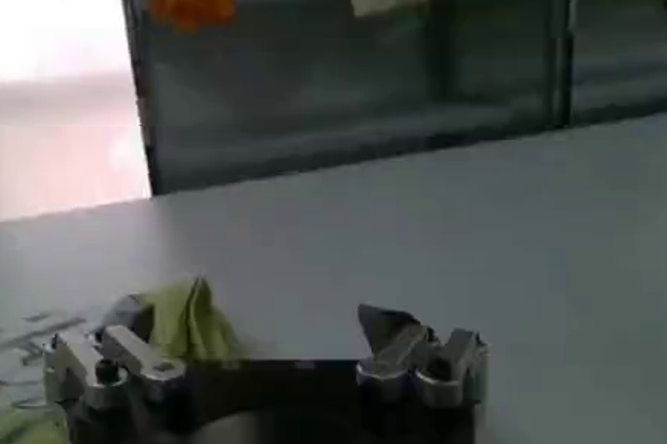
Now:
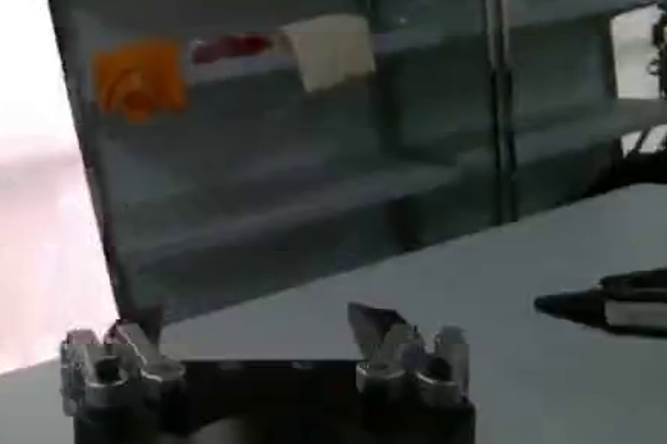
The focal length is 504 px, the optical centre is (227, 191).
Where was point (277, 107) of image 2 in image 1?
[328, 39]
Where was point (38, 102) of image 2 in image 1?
[95, 22]
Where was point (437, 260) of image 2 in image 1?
[460, 155]
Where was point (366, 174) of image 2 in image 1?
[411, 110]
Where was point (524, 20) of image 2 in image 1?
out of view
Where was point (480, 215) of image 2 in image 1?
hidden
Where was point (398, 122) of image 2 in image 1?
[451, 63]
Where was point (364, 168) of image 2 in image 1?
[410, 105]
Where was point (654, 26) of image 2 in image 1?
out of view
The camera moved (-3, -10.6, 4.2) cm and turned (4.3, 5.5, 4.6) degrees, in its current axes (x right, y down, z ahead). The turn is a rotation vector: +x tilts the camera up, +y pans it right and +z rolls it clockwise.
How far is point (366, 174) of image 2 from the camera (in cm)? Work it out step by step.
In image 1: (411, 110)
Lens distortion: small
Without the rotation = (411, 110) rotated by (-4.3, -5.5, -4.6) degrees = (351, 138)
Disparity in y = 138 − 174 = -36 px
Pixels from centre = 138 − 191 = -53 px
Depth = (focal length × move down − pixels from centre × move ahead) ÷ disparity = (504 × (-10.6) − (-53) × 4.2) ÷ (-36) = (-5342.4 − (-222.6)) ÷ (-36) = -5119.8 ÷ (-36) = 142.2 cm
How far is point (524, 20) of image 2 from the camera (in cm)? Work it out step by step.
In image 1: out of view, so can't triangulate
Depth ≈ 127.1 cm
